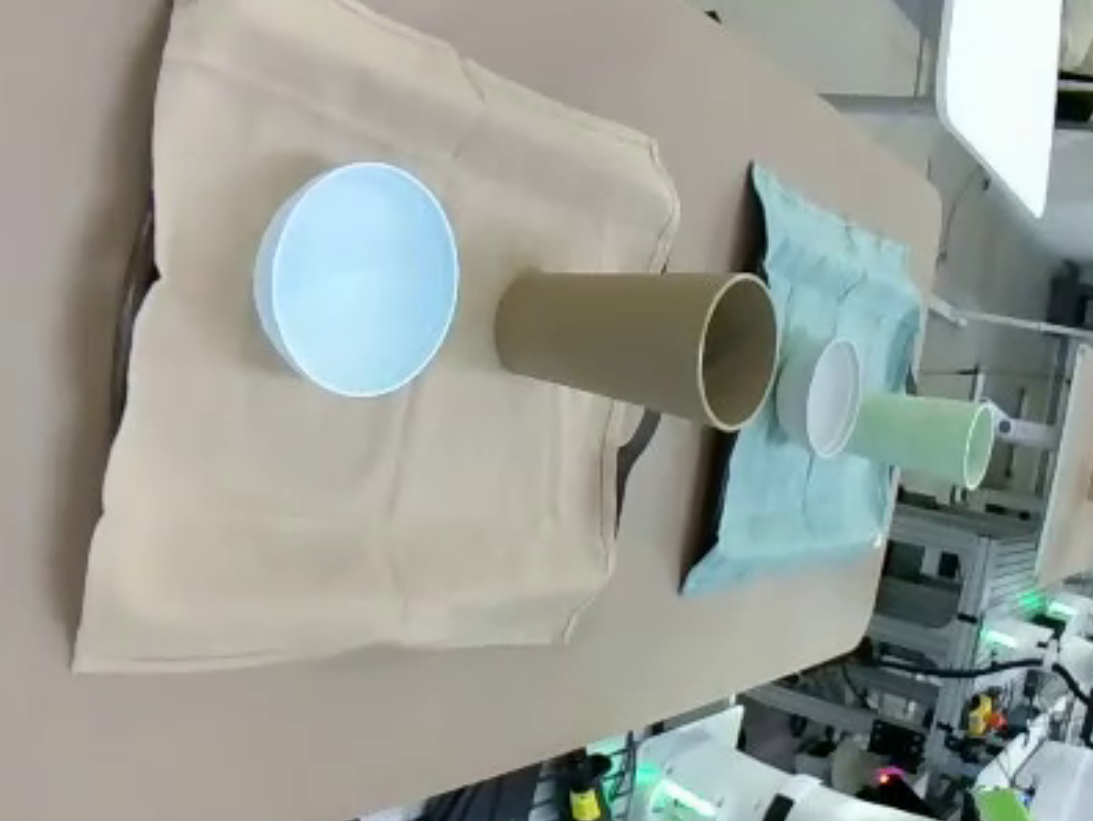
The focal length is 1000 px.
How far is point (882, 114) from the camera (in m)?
1.563
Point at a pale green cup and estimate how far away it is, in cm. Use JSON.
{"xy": [940, 439], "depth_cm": 95.3}
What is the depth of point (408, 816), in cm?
85.1
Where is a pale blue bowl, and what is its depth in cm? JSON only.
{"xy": [359, 260], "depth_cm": 46.3}
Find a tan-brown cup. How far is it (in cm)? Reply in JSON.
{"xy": [681, 343], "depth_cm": 51.6}
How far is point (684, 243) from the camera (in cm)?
77.7
